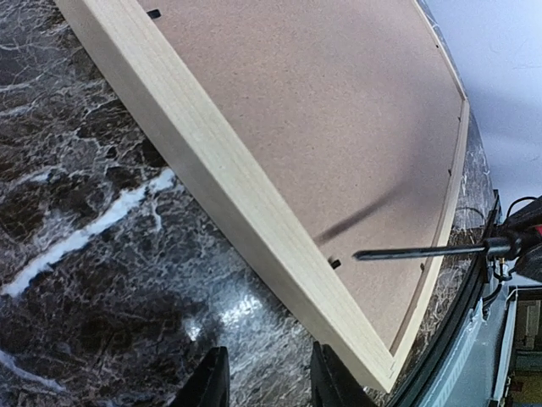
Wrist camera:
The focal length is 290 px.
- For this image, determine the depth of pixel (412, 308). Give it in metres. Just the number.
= 0.169
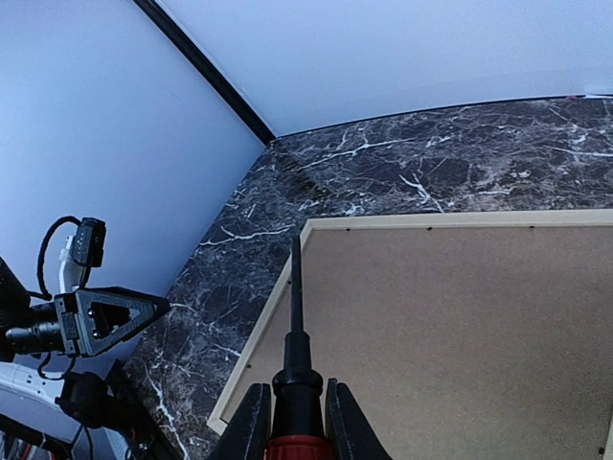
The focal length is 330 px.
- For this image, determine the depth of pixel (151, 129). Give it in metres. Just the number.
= 0.702
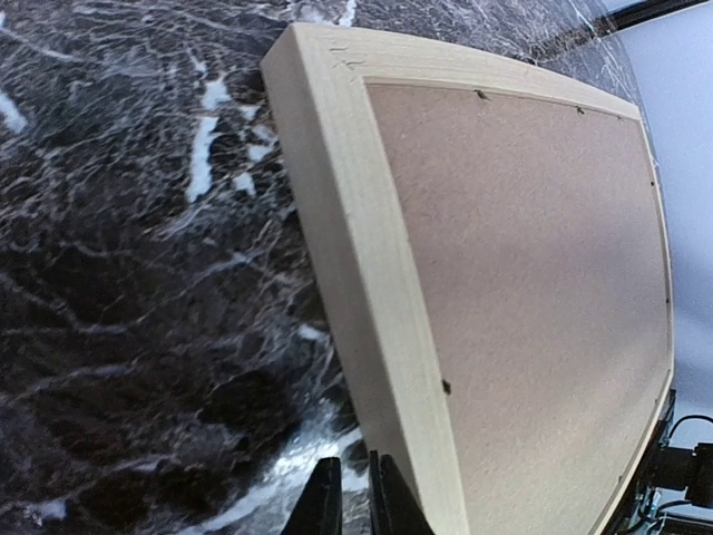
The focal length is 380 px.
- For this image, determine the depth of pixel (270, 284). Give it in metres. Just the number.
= 0.108
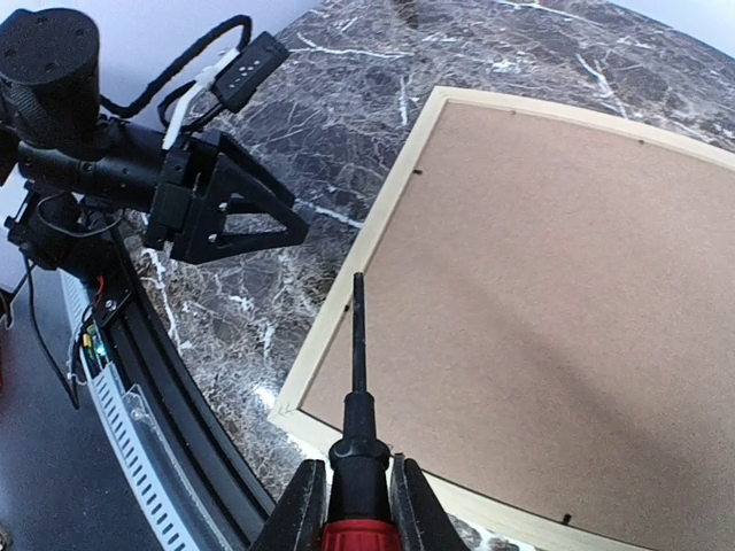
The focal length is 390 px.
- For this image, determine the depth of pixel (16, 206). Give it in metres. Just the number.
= 0.298
